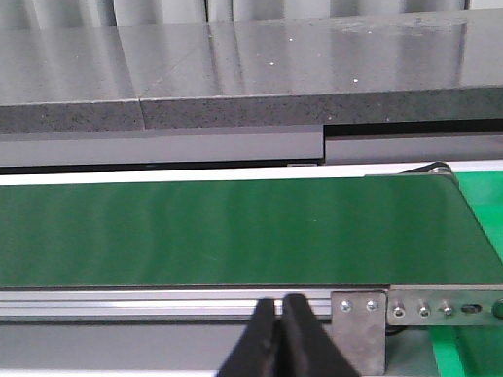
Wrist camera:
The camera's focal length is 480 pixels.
Seen in this image, does the gripper lie left or right of the roller bracket @ x=455, y=310?
Answer:
Left.
Would the gripper fingertips overshoot the roller bracket @ x=455, y=310 given a forward move of 40 cm? Write 1 for yes and 0 for no.
Answer:
1
